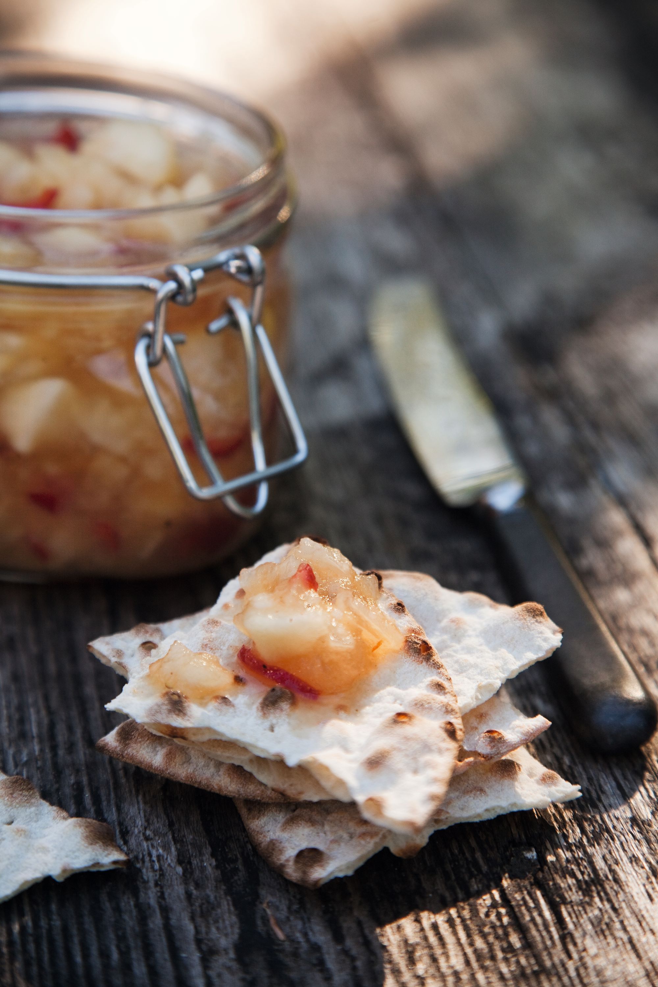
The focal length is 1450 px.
**Question:** the metal clasp, width
(1) 3 cm
(2) 2 cm
(3) 6 cm
**Answer:** 1

**Question:** Measure the metal clasp for me, longest side.
(1) 3 cm
(2) 6 cm
**Answer:** 2

**Question:** Please tell me the depth of the red pepper flake at (275, 673) as seen from the camera.
(1) 29 cm
(2) 15 cm
(3) 7 cm
**Answer:** 1

**Question:** How wide is the stack of flatbread crackers, so I know how far to open the claw?
(1) 6 cm
(2) 9 cm
**Answer:** 2

**Question:** How far off is the metal knife blade at (437, 396) from whoever took this picture?
(1) 42 cm
(2) 81 cm
(3) 158 cm
**Answer:** 1

**Question:** How much does the red pepper flake at (275, 673) measure along its longest side?
(1) 2 cm
(2) 3 cm
**Answer:** 1

**Question:** Is the metal clasp nearer the camera than the stack of flatbread crackers, or is it the reverse?
(1) the metal clasp
(2) the stack of flatbread crackers
**Answer:** 2

